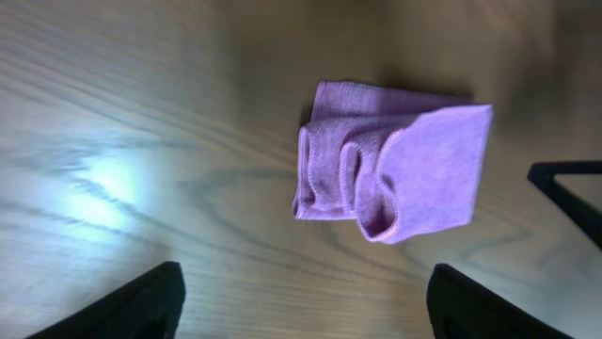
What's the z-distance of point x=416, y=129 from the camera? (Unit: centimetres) 24.8
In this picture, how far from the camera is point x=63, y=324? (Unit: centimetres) 5.8
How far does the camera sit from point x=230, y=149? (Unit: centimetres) 23.3
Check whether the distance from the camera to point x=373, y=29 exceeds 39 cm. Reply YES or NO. NO.
